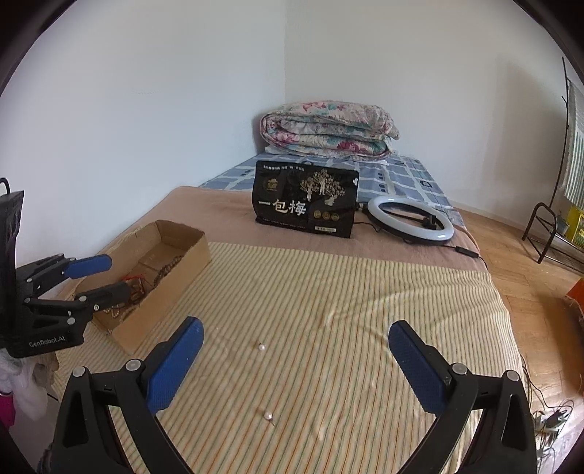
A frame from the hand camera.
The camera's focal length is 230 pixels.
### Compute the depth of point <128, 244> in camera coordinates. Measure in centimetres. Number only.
37.7

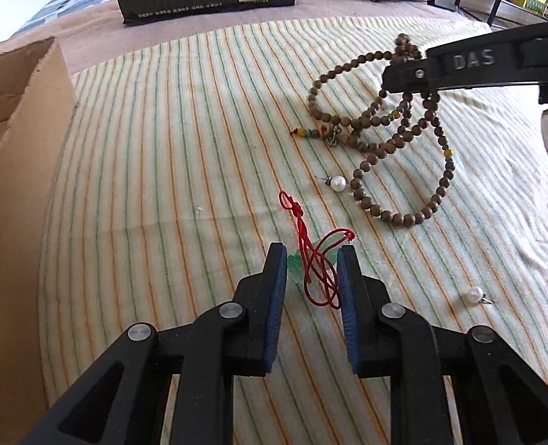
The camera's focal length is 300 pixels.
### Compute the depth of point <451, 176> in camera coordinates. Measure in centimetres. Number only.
15.7

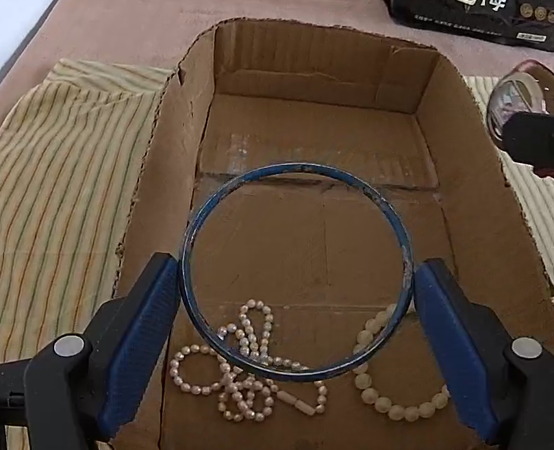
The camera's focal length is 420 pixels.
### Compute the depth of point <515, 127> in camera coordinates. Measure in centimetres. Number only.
13.0

